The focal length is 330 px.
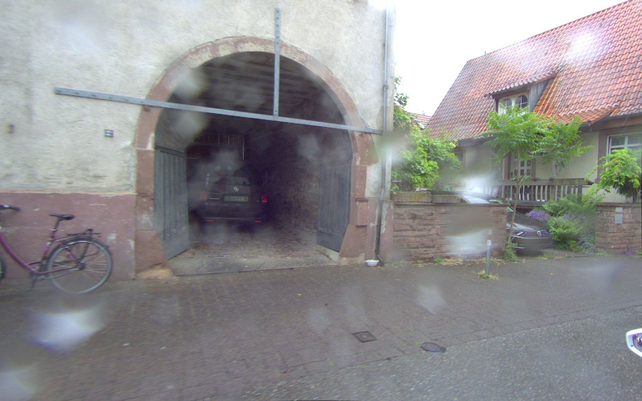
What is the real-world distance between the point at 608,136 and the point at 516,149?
20.4ft

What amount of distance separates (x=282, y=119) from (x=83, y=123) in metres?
2.95

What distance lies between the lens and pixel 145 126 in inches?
197

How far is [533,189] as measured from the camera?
1381 centimetres

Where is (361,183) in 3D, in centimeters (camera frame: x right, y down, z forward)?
(76, -38, 667)

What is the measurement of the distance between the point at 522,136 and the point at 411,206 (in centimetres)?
363

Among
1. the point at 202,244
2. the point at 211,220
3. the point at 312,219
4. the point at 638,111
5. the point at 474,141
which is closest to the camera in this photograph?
the point at 202,244

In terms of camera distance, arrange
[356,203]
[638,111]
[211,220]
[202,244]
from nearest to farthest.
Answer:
[356,203] → [202,244] → [211,220] → [638,111]

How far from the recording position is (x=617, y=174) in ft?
29.1

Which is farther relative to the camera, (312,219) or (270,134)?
(270,134)

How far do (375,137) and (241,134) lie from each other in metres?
10.1

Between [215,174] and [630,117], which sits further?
[630,117]

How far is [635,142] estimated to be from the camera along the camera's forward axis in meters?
11.3

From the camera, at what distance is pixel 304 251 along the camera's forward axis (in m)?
7.36

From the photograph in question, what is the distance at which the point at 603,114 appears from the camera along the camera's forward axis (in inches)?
456

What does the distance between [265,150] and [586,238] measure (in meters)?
10.4

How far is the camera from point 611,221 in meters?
8.89

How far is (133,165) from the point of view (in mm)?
4947

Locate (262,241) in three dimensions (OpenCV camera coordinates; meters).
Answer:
(-1.50, 0.91, 8.10)

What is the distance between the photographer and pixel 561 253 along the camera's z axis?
8516 mm

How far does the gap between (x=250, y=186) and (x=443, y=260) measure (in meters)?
4.97

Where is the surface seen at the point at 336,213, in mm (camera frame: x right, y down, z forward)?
(294, 223, 7315)

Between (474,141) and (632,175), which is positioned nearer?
(632,175)
